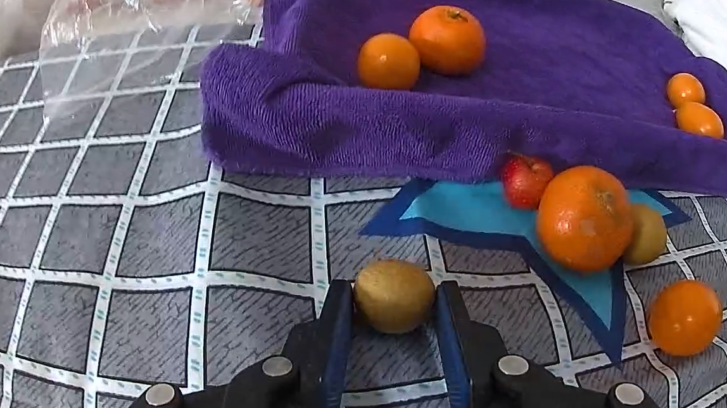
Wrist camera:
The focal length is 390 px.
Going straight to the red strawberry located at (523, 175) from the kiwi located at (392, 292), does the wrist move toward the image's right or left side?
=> right
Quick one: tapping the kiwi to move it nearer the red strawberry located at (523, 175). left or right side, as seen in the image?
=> left
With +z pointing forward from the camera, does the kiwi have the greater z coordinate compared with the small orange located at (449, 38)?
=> no
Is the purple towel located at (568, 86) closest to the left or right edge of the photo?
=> right
